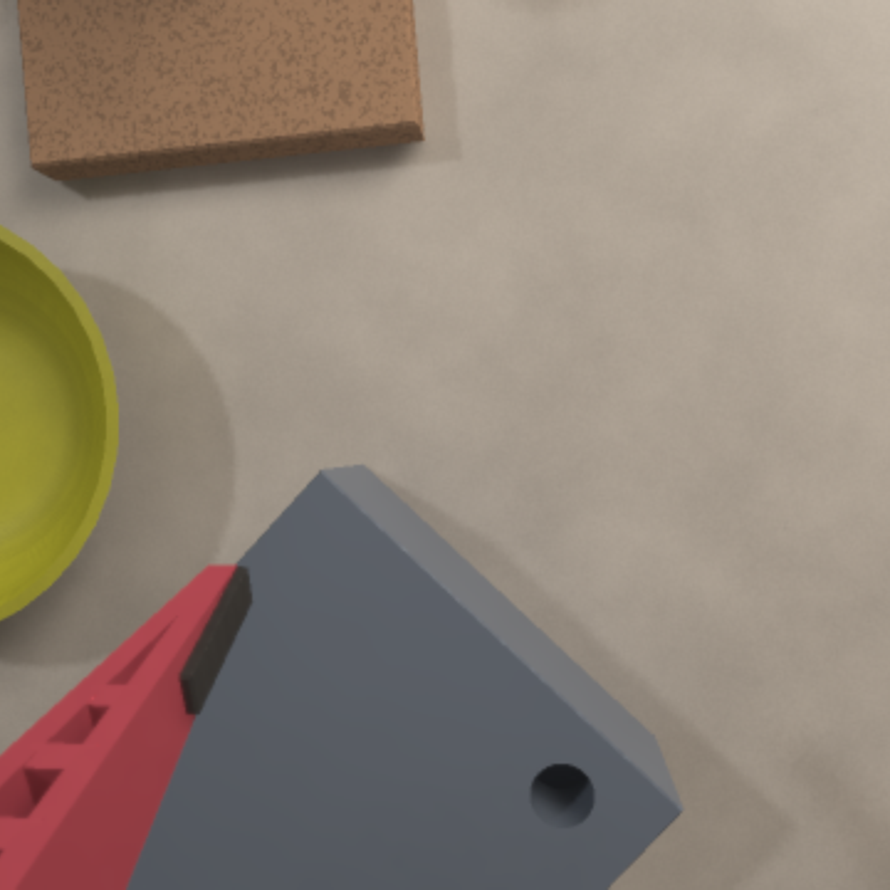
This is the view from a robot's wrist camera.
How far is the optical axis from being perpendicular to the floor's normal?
83 degrees
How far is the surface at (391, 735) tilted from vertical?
90 degrees
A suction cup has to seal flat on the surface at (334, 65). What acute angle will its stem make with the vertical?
0 degrees
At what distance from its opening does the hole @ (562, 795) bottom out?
0.02 m
